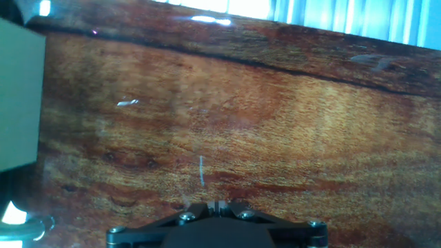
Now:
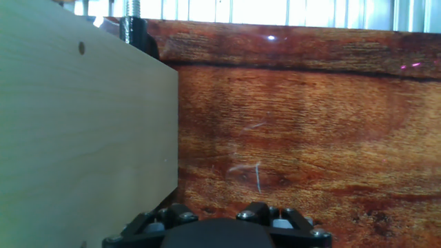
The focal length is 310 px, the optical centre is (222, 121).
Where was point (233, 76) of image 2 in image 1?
[107, 49]
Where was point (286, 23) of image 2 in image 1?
[167, 1]
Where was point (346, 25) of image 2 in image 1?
[226, 11]
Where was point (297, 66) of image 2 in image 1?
[175, 45]
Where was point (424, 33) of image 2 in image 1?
[300, 26]
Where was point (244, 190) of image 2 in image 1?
[109, 170]
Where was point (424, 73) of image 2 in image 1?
[298, 66]
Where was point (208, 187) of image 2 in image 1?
[70, 164]
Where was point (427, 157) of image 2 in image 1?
[292, 149]
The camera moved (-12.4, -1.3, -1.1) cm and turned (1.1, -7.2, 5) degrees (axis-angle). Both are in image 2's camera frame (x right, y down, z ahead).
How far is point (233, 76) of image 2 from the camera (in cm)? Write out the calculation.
In image 1: (107, 49)
Lens distortion: small
Without the rotation = (107, 49) rotated by (-1.1, 7.2, -5) degrees = (145, 66)
Parallax in x = 145 - 233 = -88 px
Pixels from centre = 145 - 222 = -77 px
Depth = (focal length · move right - pixels from centre · move ahead) / parallax = (310 · (-12.4) - (-77) · (-1.1)) / (-88) = (-3844 - 84.7) / (-88) = -3928.7 / (-88) = 44.6 cm
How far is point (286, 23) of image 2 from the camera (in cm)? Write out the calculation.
In image 1: (167, 1)
Lens distortion: small
Without the rotation = (167, 1) rotated by (-1.1, 7.2, -5) degrees = (197, 13)
Parallax in x = 197 - 286 = -89 px
Pixels from centre = 197 - 222 = -25 px
Depth = (focal length · move right - pixels from centre · move ahead) / parallax = (310 · (-12.4) - (-25) · (-1.1)) / (-89) = (-3844 - 27.5) / (-89) = -3871.5 / (-89) = 43.5 cm
